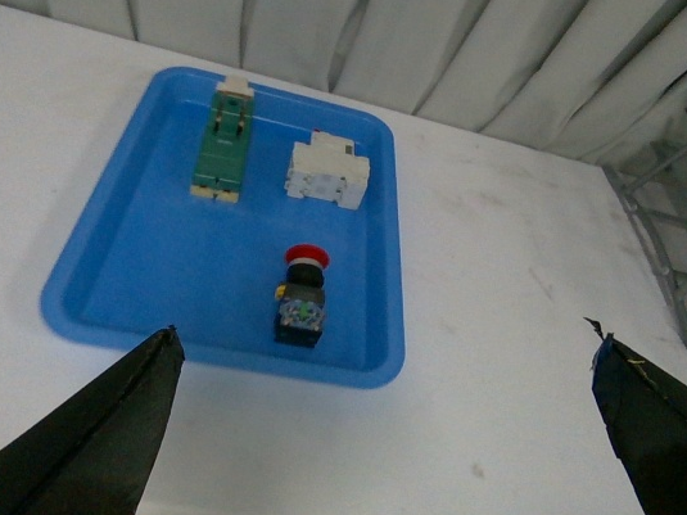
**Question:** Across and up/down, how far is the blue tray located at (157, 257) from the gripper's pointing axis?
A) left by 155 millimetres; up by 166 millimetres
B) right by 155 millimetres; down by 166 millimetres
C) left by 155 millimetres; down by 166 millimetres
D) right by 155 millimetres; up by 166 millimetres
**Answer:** C)

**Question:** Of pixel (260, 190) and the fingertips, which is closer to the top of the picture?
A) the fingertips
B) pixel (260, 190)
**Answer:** B)

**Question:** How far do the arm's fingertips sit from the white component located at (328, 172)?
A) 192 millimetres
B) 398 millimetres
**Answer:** B)

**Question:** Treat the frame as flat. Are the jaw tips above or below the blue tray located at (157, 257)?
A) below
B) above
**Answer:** A)

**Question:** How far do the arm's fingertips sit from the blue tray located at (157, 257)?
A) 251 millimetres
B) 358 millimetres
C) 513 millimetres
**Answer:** B)

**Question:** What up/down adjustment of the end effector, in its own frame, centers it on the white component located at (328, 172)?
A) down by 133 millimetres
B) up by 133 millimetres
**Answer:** A)

